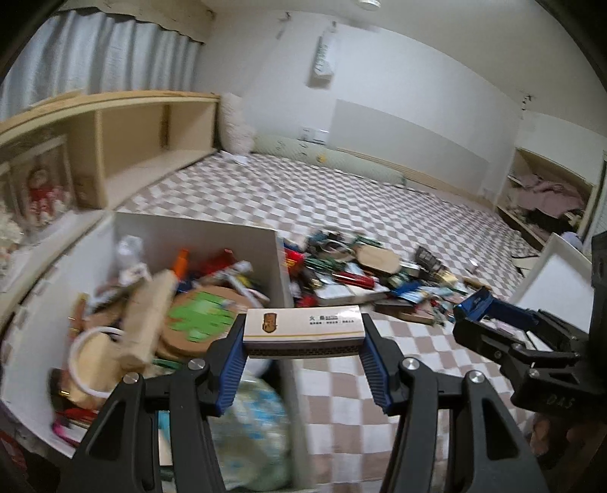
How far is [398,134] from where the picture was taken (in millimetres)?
1150

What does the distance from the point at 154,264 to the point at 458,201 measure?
5.191 ft

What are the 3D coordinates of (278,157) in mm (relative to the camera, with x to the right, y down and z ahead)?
(-116, -537, 1127)

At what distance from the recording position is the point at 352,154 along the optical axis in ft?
4.108

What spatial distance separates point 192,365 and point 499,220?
1802 mm

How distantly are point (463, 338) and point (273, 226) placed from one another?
0.518 m

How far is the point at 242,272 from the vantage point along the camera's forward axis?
29.3cm

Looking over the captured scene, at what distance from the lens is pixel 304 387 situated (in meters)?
0.255

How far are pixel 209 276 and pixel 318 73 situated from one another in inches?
46.22

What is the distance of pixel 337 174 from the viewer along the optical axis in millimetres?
1096

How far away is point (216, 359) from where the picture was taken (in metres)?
0.079

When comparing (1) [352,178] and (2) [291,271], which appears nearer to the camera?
(2) [291,271]

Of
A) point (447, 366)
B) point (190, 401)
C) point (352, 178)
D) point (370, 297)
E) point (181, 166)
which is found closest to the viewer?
point (190, 401)

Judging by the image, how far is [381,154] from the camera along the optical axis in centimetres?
123.8

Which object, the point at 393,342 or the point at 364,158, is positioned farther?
the point at 364,158

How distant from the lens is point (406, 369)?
70 millimetres

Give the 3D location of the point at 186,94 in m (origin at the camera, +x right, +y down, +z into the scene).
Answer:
(-0.398, -0.578, 0.585)

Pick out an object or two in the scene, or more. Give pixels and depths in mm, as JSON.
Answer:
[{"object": "small white matchbox-like box", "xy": [304, 328], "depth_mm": 100}, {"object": "white container", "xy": [197, 228], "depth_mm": 301}]
